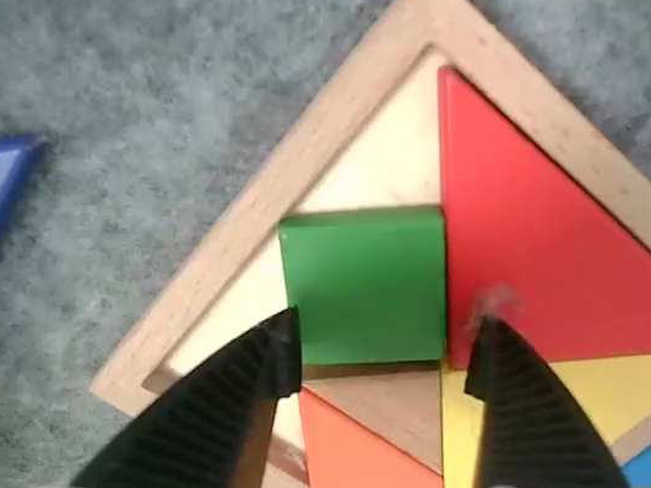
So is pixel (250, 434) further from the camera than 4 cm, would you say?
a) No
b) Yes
b
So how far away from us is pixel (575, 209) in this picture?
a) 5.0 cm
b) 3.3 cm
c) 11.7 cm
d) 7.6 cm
c
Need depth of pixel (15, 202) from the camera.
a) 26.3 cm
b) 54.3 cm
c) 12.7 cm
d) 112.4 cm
c
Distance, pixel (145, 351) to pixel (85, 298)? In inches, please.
0.8 in.
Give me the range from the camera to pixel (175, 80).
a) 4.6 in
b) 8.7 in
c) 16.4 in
a
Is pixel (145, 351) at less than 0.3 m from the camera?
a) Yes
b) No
a
